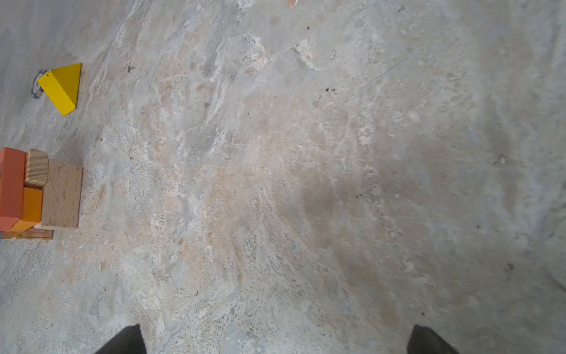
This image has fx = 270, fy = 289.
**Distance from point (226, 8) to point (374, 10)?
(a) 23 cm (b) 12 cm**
(b) 12 cm

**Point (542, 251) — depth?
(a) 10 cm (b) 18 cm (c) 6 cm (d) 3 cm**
(a) 10 cm

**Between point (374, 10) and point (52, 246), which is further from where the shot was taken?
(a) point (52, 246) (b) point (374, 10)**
(a) point (52, 246)

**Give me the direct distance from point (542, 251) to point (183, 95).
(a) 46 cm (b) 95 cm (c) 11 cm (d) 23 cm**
(d) 23 cm

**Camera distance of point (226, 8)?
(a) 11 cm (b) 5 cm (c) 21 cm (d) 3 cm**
(c) 21 cm

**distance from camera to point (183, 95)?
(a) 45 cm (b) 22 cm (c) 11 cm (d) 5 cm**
(b) 22 cm

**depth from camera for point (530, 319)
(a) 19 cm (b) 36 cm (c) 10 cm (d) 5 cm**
(c) 10 cm

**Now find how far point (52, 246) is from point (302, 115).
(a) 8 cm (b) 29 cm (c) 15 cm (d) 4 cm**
(b) 29 cm

